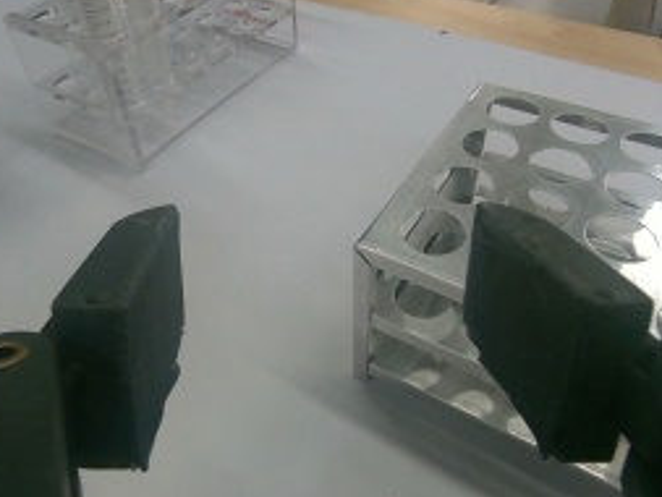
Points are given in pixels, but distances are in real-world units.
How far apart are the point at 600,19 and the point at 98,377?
2151mm

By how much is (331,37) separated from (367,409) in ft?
0.94

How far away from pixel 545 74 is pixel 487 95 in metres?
0.17

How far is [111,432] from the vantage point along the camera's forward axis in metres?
0.08

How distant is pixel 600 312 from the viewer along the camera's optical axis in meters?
0.08

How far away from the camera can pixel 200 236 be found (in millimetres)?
273

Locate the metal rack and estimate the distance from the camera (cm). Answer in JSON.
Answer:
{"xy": [644, 202], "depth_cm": 17.6}

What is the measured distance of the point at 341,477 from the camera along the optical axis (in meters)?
0.19

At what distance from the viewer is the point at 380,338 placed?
0.20m

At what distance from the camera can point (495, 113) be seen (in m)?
0.25

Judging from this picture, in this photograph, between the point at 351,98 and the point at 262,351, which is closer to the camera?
the point at 262,351

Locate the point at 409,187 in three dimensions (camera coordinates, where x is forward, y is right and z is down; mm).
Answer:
(184, 25, -20)

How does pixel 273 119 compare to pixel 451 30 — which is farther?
pixel 451 30

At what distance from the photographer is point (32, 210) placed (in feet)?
0.94

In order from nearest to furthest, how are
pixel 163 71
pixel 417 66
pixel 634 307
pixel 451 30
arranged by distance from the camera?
pixel 634 307 → pixel 163 71 → pixel 417 66 → pixel 451 30

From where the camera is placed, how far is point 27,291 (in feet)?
0.82

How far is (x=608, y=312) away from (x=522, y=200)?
107 millimetres

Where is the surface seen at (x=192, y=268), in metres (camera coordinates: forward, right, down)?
(0.259, -0.064, 0.009)
